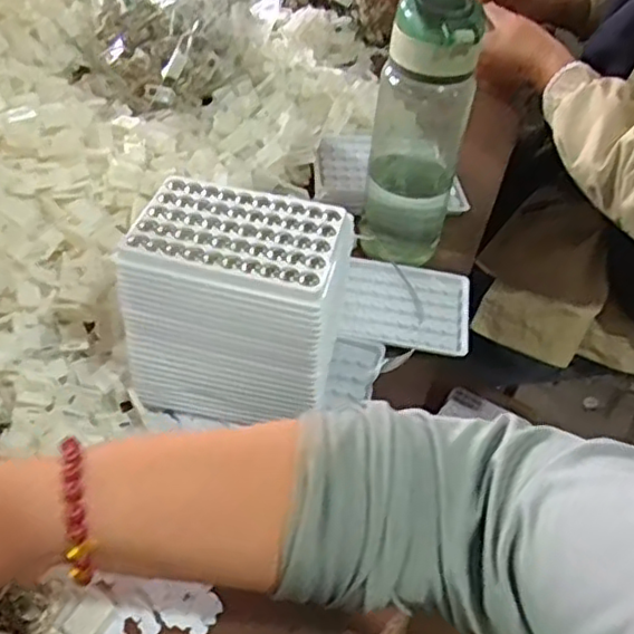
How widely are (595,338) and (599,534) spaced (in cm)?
70.6

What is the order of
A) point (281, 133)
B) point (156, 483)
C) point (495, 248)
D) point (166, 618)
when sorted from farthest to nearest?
point (495, 248) → point (281, 133) → point (166, 618) → point (156, 483)

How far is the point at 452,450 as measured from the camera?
12.89 inches

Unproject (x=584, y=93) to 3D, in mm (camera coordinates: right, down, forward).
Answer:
(284, -238, 762)

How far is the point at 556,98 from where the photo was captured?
802 millimetres

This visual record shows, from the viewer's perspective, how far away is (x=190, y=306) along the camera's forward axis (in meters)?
0.438

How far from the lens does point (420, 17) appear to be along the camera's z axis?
50.6cm

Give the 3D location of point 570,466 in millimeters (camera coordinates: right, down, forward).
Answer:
(109, 64, 310)

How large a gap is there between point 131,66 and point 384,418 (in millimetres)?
534

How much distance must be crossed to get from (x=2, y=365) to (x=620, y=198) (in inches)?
24.07

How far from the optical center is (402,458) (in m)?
0.324

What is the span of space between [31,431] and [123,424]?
0.058 metres

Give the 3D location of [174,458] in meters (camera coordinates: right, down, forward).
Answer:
(-0.062, 0.062, 0.315)

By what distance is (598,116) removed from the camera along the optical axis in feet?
2.463

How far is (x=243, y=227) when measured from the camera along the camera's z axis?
0.449 metres

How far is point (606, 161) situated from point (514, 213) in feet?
0.697

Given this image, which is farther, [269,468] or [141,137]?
[141,137]

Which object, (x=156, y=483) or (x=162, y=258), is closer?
(x=156, y=483)

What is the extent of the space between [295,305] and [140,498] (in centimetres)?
15.4

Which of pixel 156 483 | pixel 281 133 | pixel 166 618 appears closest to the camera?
pixel 156 483

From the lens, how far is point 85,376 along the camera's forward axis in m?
0.511

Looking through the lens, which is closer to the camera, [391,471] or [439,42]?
[391,471]

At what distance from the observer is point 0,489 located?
10.98 inches
